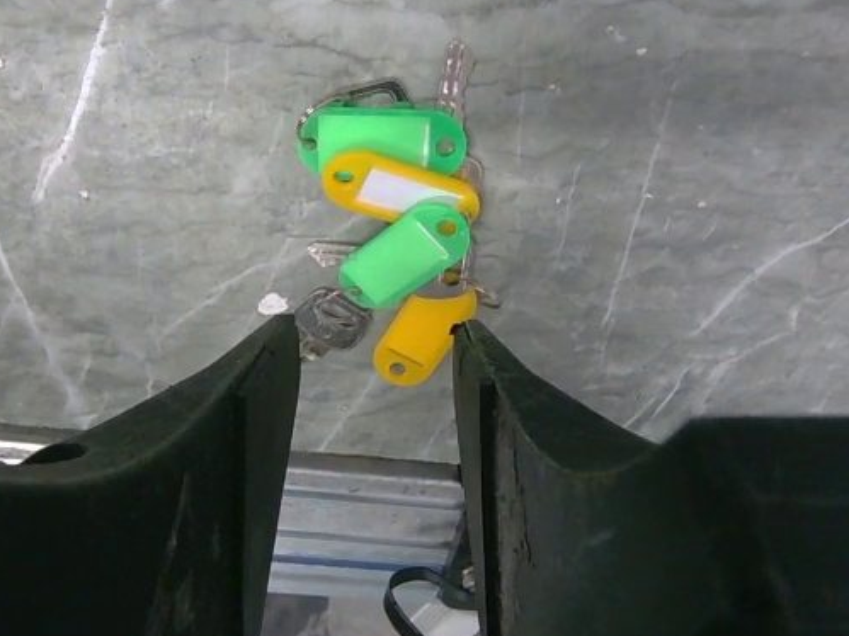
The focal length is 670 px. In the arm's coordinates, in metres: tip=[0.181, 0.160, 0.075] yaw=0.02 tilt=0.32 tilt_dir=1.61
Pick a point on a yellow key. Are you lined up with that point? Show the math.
Yellow key: pixel (380, 186)
Going straight down, the gripper lands at: (393, 197)
Offset right in the picture ≈ -0.004 m
Offset up in the picture ≈ 0.003 m
Picture right, in the arm's axes = (cos(yaw), sin(yaw)) = (cos(0.02), sin(0.02)) = (1.000, 0.020)
Picture up, in the arm's axes = (-sin(yaw), cos(yaw)) = (-0.020, 1.000)
Move = offset right × picture right + offset up × picture up = -0.004 × (1.000, 0.020) + 0.003 × (-0.020, 1.000) = (-0.004, 0.003) m
Goal = tip + move = (0.181, 0.160) + (-0.004, 0.003) = (0.177, 0.163) m
Length of the move = √((-0.004)² + 0.003²) = 0.005 m
Lined up (within 0.02 m)? 0.005 < 0.02, so yes
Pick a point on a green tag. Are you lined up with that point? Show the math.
Green tag: pixel (426, 244)
Going straight down, the gripper lands at: (393, 197)
Offset right in the picture ≈ 0.011 m
Offset up in the picture ≈ -0.016 m
Picture right, in the arm's axes = (cos(yaw), sin(yaw)) = (cos(0.02), sin(0.02)) = (1.000, 0.020)
Picture up, in the arm's axes = (-sin(yaw), cos(yaw)) = (-0.020, 1.000)
Move = offset right × picture right + offset up × picture up = 0.011 × (1.000, 0.020) + (-0.016) × (-0.020, 1.000) = (0.011, -0.016) m
Goal = tip + move = (0.181, 0.160) + (0.011, -0.016) = (0.192, 0.144) m
Length of the move = √(0.011² + (-0.016)²) = 0.019 m
Lined up (within 0.02 m)? 0.019 < 0.02, so yes
